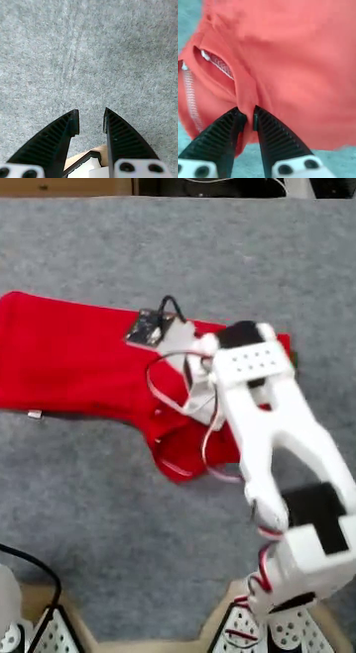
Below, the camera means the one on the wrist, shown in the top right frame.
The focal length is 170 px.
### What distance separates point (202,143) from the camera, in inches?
3.4 inches

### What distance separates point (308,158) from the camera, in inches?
3.2 inches

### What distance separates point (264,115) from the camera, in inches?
4.7 inches

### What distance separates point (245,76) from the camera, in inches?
5.5 inches

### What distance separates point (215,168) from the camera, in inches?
2.8 inches

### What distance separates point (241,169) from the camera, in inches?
7.7 inches

